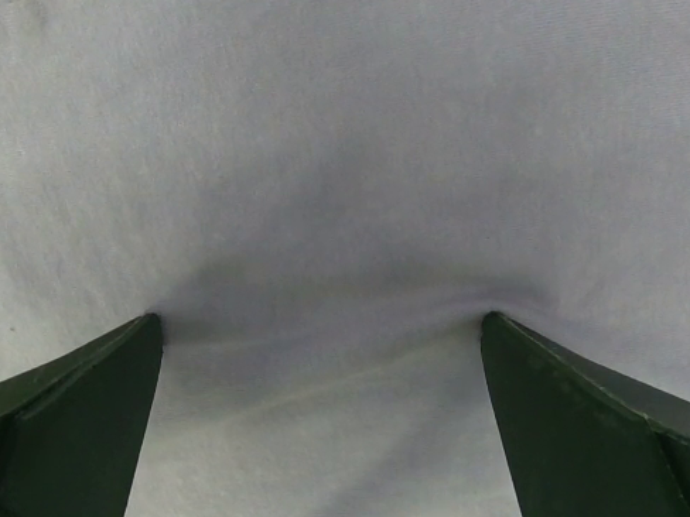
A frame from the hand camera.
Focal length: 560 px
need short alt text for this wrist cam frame Two dark gripper fingers over a wrinkled greyish fabric.
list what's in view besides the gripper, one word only cloth
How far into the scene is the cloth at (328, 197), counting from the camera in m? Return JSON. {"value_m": 0.141}
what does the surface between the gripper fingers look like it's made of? soft woven or knit fabric
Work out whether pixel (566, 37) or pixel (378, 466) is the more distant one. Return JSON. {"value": "pixel (378, 466)"}
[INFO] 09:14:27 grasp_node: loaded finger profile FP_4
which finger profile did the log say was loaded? FP_4
